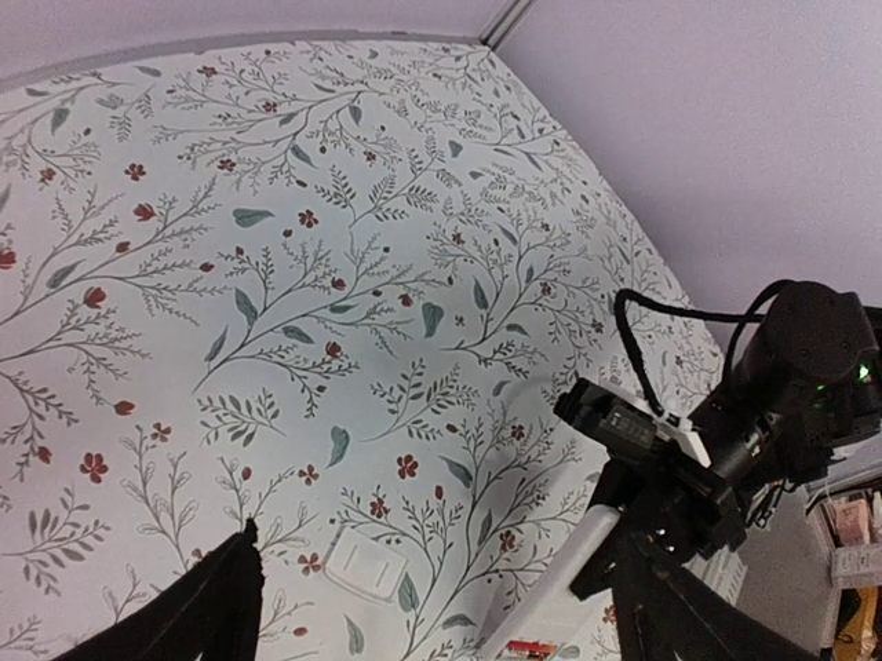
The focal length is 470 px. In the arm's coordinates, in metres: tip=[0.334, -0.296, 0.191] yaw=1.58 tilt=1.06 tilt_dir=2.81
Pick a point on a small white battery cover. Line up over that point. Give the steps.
Small white battery cover: at (363, 565)
Going straight down, the gripper lands at: (269, 558)
Gap right in the picture: about 0.058 m
Gap up in the picture: about 0.000 m
Picture right, in the arm's axes = (cos(yaw), sin(yaw)) = (cos(1.58), sin(1.58)) = (-0.009, 1.000)
Picture up, in the arm's axes = (-sin(yaw), cos(yaw)) = (-1.000, -0.009)
Move = gap right * picture right + gap up * picture up = 0.058 * (-0.009, 1.000) + 0.000 * (-1.000, -0.009) = (-0.001, 0.058) m
Target = tip + move = (0.334, -0.296) + (-0.001, 0.058) = (0.333, -0.238) m
Length of the move = sqrt((-0.001)^2 + 0.058^2) = 0.058 m
Lined up already (within 0.02 m)? 0.058 >= 0.02, so no
